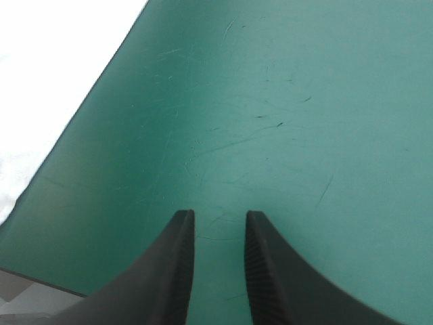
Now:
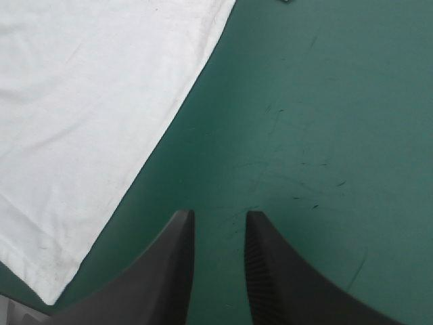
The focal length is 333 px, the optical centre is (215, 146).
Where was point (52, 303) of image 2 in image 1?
out of view
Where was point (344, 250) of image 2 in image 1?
[310, 167]
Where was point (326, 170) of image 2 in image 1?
[291, 86]
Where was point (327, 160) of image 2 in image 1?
[293, 75]
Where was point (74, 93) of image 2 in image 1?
[13, 17]
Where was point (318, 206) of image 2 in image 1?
[283, 123]
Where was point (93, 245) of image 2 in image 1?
[30, 180]
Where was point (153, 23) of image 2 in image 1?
out of view
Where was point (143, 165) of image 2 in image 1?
[90, 90]
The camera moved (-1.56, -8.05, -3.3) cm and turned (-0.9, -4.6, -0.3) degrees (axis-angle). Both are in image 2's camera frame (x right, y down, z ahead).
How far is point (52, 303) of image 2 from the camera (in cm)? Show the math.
In image 1: out of view, so can't triangulate
Estimated depth ~ 35.5 cm
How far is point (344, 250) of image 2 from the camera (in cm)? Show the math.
In image 1: (310, 167)
Lens distortion: small
With the camera's turn undone = (310, 167) rotated by (0.9, 4.6, 0.3) degrees = (339, 163)
Parallax in y = 163 - 250 = -87 px
Pixels from centre = 163 - 146 = 17 px
Depth = (focal length * move down - pixels from centre * move ahead) / parallax = (333 * (-8.05) - 17 * (-3.3)) / (-87) = (-2680.65 - (-56.1)) / (-87) = -2624.55 / (-87) = 30.2 cm
